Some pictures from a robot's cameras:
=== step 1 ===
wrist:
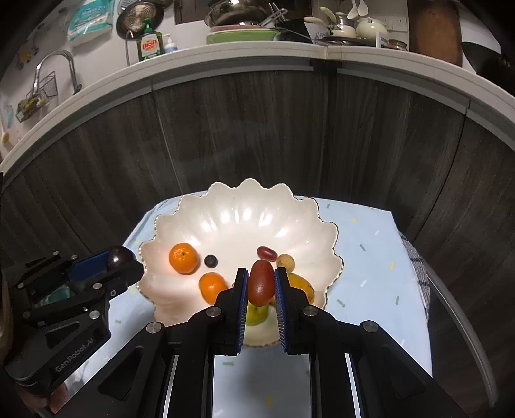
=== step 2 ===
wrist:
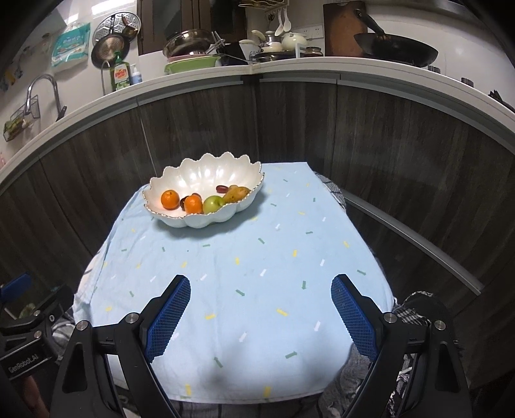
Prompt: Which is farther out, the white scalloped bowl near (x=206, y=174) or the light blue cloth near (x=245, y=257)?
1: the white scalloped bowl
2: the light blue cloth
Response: 1

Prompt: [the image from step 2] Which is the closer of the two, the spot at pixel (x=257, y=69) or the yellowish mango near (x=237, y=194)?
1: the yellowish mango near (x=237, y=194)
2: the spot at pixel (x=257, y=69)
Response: 1

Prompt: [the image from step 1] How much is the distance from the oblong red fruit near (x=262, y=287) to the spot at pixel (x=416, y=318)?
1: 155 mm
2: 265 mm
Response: 2

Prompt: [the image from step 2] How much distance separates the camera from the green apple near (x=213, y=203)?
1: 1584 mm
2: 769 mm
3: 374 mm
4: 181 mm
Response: 3

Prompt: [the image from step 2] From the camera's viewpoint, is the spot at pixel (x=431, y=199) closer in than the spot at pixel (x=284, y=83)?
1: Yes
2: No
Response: 1

